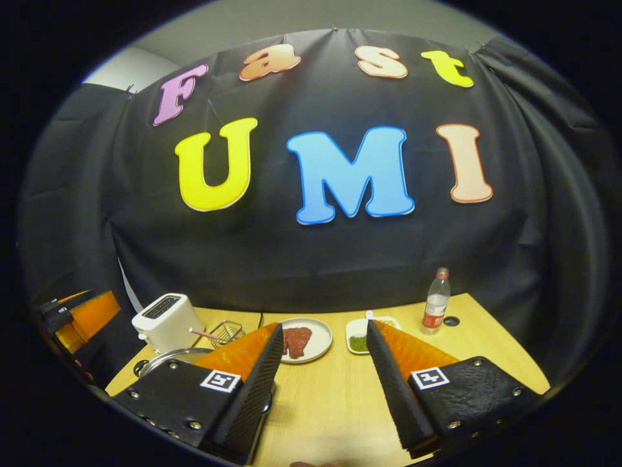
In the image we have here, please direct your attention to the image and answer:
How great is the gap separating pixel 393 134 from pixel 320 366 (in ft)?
2.46

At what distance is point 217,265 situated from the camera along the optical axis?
669mm

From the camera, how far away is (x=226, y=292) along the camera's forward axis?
69.3 centimetres

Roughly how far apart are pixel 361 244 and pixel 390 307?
11.03 inches

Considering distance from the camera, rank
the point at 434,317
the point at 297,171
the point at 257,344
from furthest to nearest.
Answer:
the point at 297,171 > the point at 434,317 > the point at 257,344

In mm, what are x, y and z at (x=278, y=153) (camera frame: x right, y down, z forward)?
(-97, -267, 568)

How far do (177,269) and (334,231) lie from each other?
0.62 meters

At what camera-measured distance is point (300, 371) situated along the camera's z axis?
41.7 cm

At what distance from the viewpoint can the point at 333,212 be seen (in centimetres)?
58.4

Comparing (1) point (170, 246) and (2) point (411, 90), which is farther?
(1) point (170, 246)

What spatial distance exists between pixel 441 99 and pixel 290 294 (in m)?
0.94

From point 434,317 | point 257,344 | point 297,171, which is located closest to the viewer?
point 257,344

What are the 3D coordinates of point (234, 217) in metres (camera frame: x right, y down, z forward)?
(-0.239, -0.057, 0.621)

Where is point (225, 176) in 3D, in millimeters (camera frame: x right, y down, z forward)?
(-275, -205, 602)

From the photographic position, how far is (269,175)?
1.915 feet

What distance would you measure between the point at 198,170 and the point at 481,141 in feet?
3.17

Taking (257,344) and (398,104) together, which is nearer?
(257,344)

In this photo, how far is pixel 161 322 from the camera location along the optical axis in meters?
0.40

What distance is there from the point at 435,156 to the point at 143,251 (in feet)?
3.68

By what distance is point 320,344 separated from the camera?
505mm

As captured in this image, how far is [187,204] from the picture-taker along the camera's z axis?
623 mm

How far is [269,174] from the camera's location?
1.913 ft
